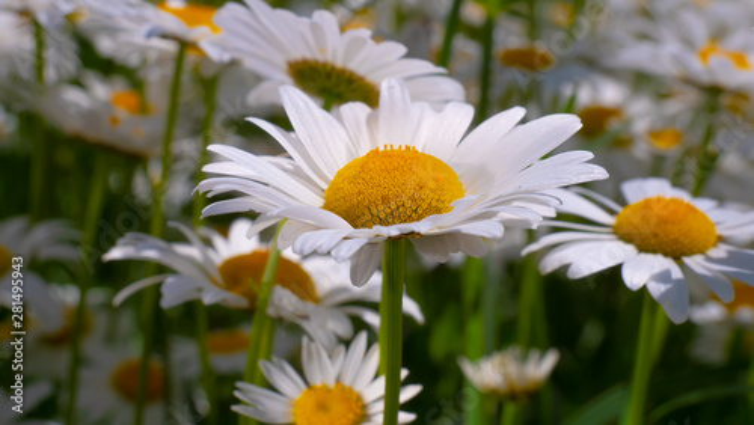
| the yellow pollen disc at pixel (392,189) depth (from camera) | 7 in. |
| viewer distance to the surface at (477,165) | 7 in. |
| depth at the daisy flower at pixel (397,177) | 7 in. |
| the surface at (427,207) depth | 7 in. |
